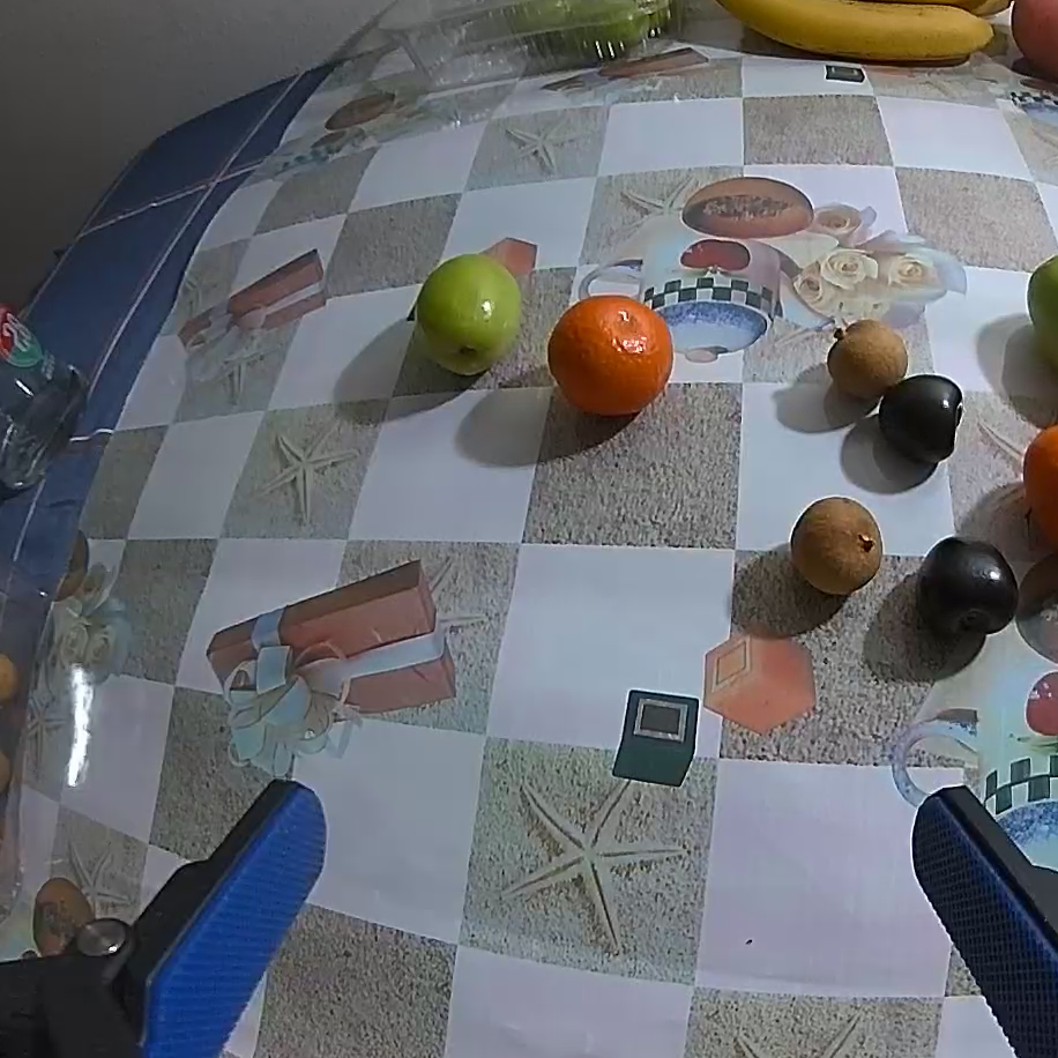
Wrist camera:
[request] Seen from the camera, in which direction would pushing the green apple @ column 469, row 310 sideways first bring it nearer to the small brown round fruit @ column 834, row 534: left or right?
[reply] right
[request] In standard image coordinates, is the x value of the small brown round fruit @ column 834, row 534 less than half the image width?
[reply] no
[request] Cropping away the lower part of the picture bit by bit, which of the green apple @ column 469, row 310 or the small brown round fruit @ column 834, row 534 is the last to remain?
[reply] the green apple
